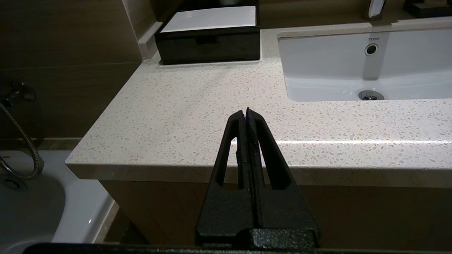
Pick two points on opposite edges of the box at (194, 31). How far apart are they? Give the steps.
Actual size ≈ 20.8 cm
Endpoints: (155, 33), (259, 28)
Size in pixels = √((259 - 155)² + (33 - 28)²) = 104 px
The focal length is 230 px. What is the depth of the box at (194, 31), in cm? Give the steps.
Depth = focal length · actual size / size in pixels = 230 · 20.8 / 104 = 46.0 cm
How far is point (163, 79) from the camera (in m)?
0.46
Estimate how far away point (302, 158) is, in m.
0.28
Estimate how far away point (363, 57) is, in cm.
59.3
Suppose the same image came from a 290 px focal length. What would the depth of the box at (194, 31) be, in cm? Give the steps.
Depth = focal length · actual size / size in pixels = 290 · 20.8 / 104 = 58.0 cm
